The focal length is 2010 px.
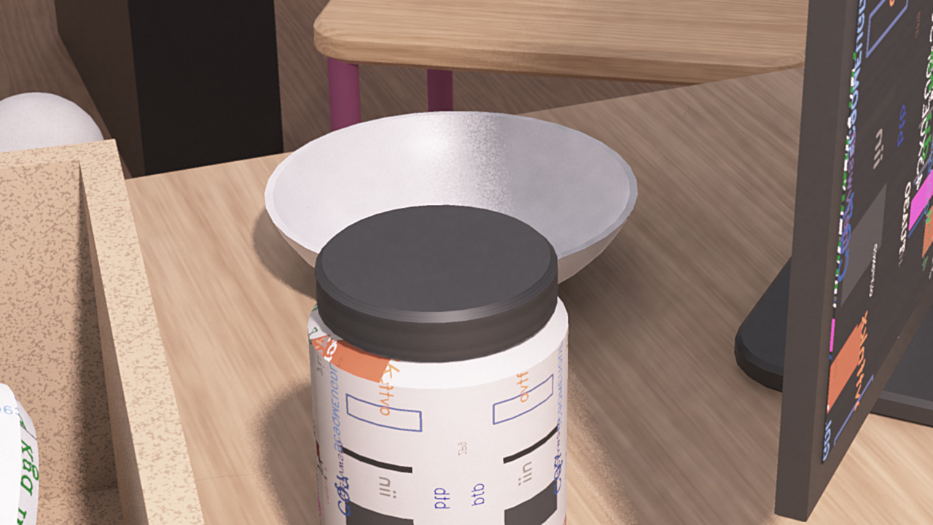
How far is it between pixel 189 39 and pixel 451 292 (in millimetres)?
1919

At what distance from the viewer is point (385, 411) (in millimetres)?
526

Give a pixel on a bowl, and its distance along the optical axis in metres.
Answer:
[459, 171], 0.824 metres

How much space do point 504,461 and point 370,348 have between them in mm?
48

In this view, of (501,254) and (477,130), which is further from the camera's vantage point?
(477,130)

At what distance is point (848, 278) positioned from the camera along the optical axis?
466mm

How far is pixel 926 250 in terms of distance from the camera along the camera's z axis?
1.785ft

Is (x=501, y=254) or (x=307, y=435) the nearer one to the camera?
(x=501, y=254)

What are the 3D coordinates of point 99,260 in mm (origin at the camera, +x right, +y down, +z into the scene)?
(-98, 0, 538)

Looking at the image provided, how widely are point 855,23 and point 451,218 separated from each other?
0.164m

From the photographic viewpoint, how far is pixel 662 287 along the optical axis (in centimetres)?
76.7

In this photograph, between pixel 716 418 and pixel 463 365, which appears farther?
pixel 716 418

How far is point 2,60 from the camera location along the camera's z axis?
9.574 ft

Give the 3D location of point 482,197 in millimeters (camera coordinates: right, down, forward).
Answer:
(7, -26, 818)

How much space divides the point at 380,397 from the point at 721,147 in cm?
38.6

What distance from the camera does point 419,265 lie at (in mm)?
537

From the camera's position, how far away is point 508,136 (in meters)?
0.823

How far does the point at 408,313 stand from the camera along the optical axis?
515 mm
